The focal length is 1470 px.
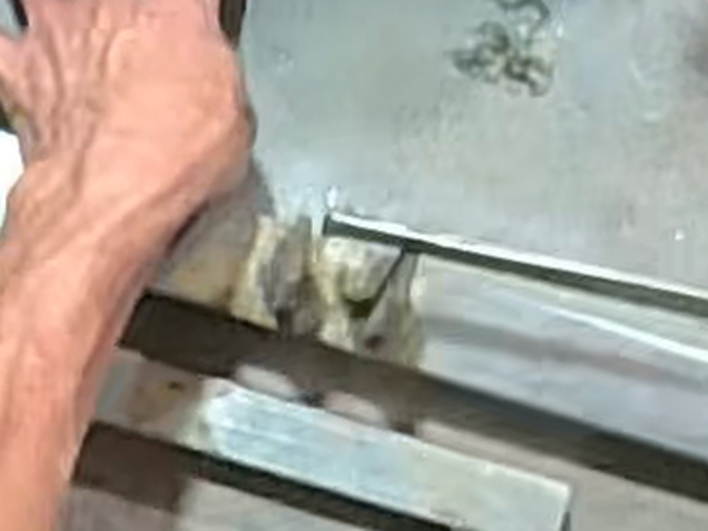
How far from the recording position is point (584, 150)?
60.6 centimetres

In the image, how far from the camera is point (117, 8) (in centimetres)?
51.3

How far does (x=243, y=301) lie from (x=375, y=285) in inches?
1.94

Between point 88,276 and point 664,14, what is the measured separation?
297 mm

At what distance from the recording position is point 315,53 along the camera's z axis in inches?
23.66

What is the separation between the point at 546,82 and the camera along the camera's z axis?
1.982 ft

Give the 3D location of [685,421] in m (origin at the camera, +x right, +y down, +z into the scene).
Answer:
(0.127, 0.060, 0.561)

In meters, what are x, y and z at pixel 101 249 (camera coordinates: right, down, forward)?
(-0.074, -0.005, 0.432)

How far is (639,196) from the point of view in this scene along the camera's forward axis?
60.8cm

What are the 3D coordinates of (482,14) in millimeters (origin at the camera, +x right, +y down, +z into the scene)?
(52, -102, 605)

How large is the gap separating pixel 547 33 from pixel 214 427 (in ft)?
0.687

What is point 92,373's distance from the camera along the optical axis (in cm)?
42.1

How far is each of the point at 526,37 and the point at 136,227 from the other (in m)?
0.221

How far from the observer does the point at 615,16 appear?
610mm

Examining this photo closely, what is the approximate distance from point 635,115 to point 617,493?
0.512 ft

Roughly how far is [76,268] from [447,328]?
0.175 metres

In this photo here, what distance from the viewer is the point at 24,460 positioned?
1.267ft

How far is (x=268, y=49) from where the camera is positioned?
59.9 centimetres
